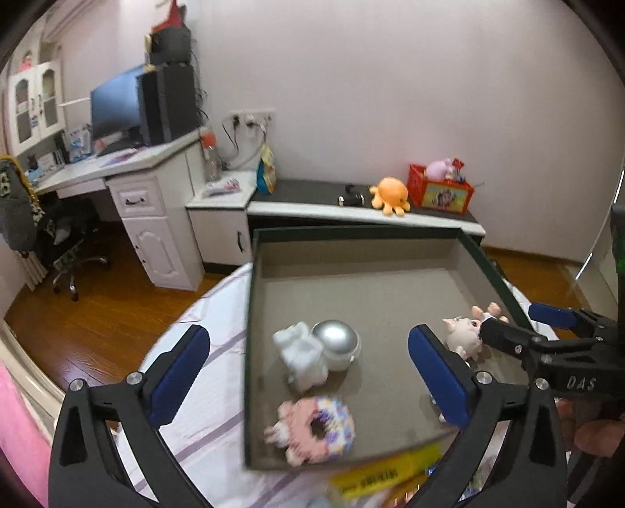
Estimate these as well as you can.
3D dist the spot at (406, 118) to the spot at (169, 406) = 1.32 meters
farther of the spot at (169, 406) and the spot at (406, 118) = the spot at (406, 118)
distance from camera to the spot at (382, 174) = 1.20 meters
